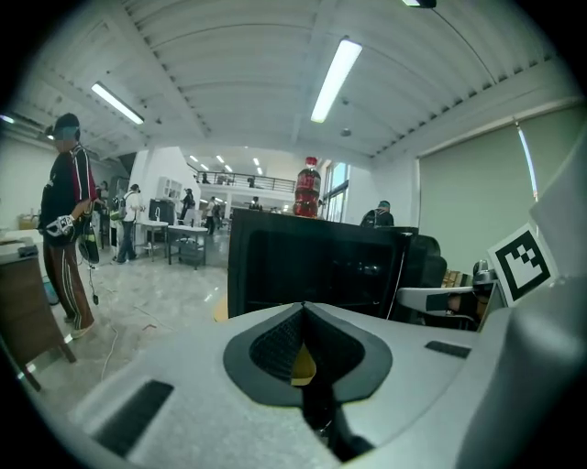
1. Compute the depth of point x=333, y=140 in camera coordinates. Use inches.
93.0
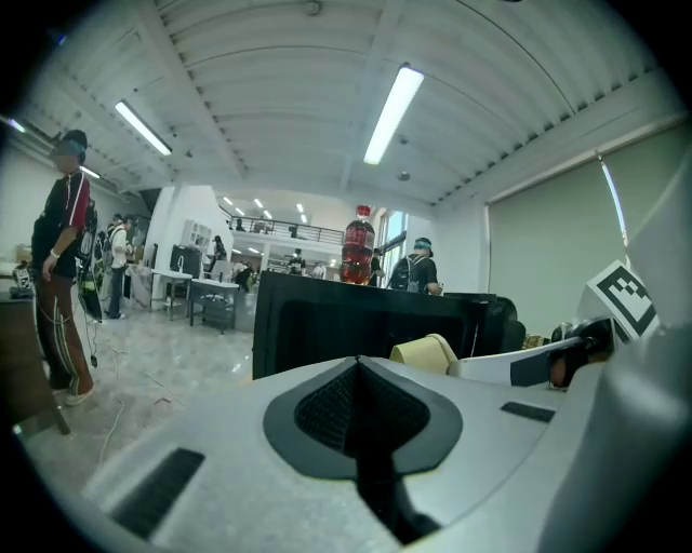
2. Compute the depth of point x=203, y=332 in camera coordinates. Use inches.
71.4
